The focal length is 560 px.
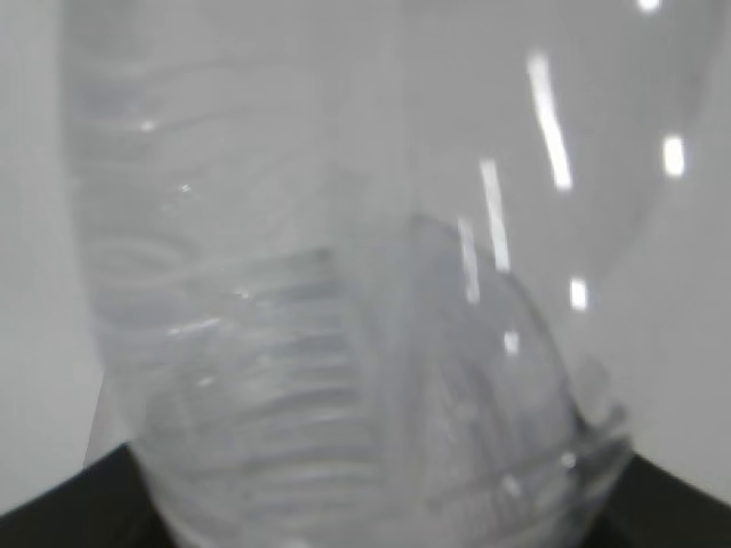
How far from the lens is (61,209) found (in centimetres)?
43.8

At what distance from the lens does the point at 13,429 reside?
372mm

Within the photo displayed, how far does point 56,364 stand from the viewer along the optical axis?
41.9 centimetres

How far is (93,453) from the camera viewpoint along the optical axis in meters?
0.435

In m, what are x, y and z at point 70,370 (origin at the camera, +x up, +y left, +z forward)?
(-0.091, 0.230, 0.436)

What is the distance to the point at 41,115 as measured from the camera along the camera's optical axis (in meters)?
0.422

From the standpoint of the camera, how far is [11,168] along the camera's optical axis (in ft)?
1.272

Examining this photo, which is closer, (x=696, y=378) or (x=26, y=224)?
(x=696, y=378)

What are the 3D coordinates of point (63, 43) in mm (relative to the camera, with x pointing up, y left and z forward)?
(161, 234, 434)

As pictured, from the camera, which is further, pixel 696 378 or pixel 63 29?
pixel 63 29

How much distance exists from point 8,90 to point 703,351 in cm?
47.2

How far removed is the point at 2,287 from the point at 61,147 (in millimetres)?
122

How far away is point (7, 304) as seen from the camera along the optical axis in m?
0.375

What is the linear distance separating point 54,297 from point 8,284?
46 millimetres

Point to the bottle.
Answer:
[343, 285]

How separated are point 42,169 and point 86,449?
218mm

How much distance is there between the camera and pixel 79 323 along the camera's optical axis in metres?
0.449

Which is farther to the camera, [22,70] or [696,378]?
[22,70]
